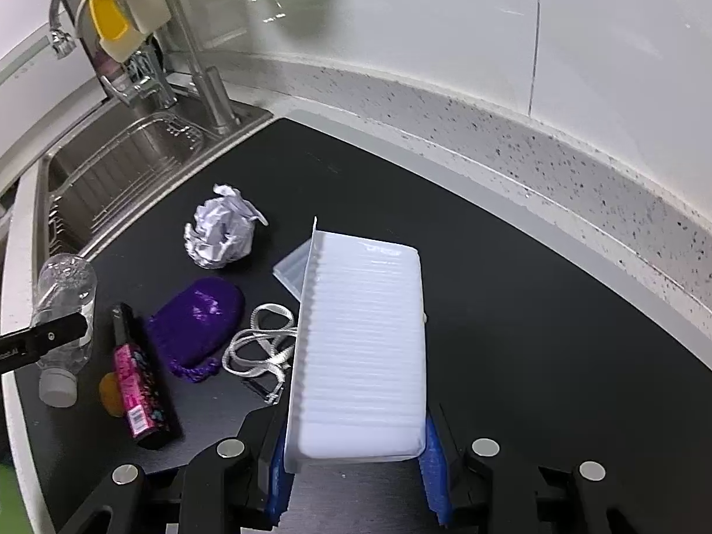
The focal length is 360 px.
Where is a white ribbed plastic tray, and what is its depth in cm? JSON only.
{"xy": [359, 361], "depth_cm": 9.7}
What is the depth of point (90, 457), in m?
0.20
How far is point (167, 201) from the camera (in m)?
0.36
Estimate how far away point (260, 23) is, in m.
0.38
